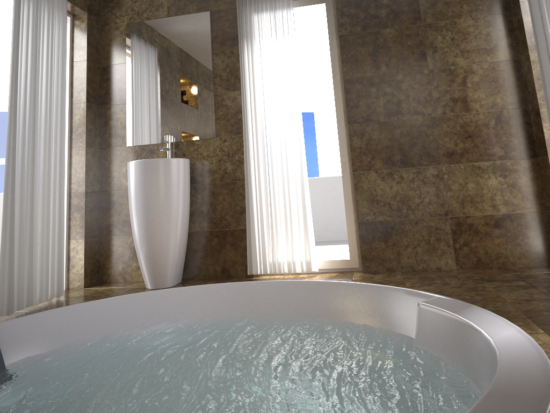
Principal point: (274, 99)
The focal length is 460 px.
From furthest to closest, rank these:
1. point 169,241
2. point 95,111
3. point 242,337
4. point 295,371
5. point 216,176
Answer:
point 95,111 > point 216,176 > point 169,241 > point 242,337 > point 295,371

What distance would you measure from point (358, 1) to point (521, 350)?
2942 millimetres

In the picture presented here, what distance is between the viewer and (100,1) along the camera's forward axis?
415 cm

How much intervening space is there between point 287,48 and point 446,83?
123 cm

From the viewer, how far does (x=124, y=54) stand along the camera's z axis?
13.2ft

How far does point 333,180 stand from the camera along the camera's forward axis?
599 cm

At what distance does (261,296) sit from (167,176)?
4.80 feet

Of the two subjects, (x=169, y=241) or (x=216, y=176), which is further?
(x=216, y=176)

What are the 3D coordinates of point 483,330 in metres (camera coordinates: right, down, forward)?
(0.55, 0.61, 1.23)

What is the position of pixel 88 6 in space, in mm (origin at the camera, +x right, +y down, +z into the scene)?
(-1590, -795, 3955)

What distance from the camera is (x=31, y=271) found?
9.52 feet

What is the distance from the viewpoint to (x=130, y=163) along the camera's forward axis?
3.38 metres

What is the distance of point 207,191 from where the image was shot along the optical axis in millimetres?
3642

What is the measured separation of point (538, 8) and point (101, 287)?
11.7ft

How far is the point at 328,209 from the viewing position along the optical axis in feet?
19.5

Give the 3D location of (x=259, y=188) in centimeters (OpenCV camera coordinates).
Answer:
(-12, 67, 351)

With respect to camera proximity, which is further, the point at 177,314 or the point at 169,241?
the point at 169,241

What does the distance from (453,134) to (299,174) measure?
1.15m

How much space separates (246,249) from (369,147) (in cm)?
120

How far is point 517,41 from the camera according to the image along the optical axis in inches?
132

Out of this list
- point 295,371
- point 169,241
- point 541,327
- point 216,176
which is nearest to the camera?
point 295,371

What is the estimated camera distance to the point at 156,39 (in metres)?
3.97

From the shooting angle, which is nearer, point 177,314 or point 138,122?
point 177,314
